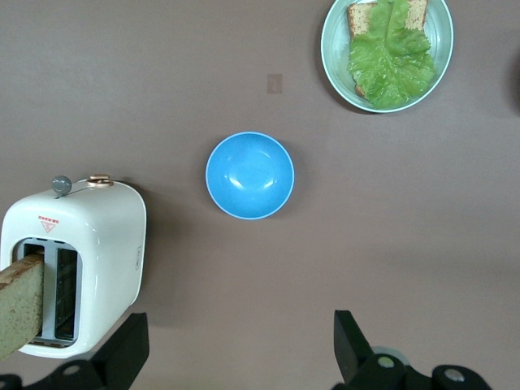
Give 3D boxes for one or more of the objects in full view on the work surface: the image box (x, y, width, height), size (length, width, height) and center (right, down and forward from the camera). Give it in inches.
blue bowl: [206, 132, 88, 87]; [5.2, 5.2, 1.9]; [-0.6, -1.3, 20.1] in

